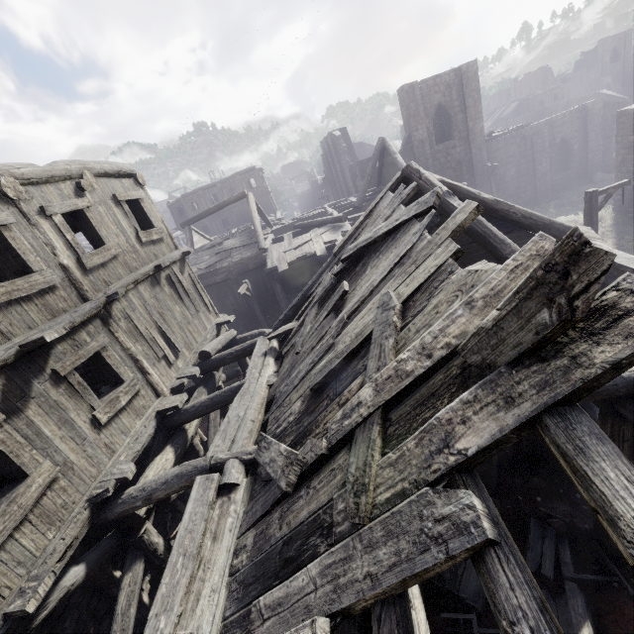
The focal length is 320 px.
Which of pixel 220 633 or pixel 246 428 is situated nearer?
pixel 220 633

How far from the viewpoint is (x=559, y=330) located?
1.68 meters

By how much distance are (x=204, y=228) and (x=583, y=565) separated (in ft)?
138

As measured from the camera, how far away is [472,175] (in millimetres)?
27562

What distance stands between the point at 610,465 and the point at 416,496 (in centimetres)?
101

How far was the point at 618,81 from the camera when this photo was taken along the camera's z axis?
65562 mm

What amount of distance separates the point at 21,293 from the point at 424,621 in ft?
24.7

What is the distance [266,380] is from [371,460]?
15.6ft

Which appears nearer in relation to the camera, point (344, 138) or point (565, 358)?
point (565, 358)

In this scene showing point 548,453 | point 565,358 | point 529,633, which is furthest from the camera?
point 548,453

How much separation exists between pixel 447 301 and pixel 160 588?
14.7ft

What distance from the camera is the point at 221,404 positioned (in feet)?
24.3

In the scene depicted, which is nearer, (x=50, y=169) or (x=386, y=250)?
(x=386, y=250)

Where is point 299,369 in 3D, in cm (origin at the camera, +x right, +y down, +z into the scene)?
(-30, 92, 553)

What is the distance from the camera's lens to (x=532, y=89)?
250 ft

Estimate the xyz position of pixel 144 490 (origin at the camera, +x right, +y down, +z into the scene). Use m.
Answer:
(-2.97, 2.98, 5.44)

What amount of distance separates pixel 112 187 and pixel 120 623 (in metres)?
9.67

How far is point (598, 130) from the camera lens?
1057 inches

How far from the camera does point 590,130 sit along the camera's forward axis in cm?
2678

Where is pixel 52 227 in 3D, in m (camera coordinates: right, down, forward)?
(-5.56, -1.88, 6.65)

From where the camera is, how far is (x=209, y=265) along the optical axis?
18.5 meters

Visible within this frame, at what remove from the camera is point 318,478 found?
3.10 metres

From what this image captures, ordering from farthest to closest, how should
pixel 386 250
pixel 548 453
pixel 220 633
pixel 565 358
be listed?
1. pixel 548 453
2. pixel 386 250
3. pixel 220 633
4. pixel 565 358
